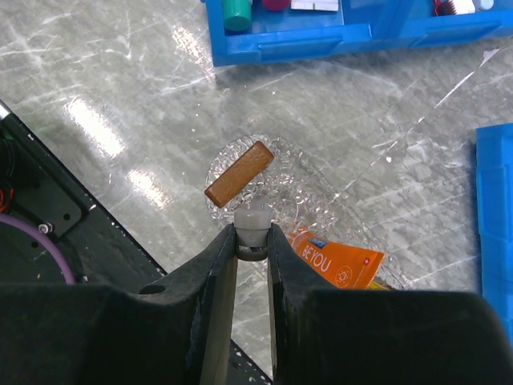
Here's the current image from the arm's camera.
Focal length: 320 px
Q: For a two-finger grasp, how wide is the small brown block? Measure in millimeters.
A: 18 mm
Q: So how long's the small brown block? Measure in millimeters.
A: 59 mm
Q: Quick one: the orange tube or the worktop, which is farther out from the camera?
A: the worktop
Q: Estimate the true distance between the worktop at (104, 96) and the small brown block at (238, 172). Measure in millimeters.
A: 169 mm
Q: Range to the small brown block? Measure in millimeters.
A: 242 mm
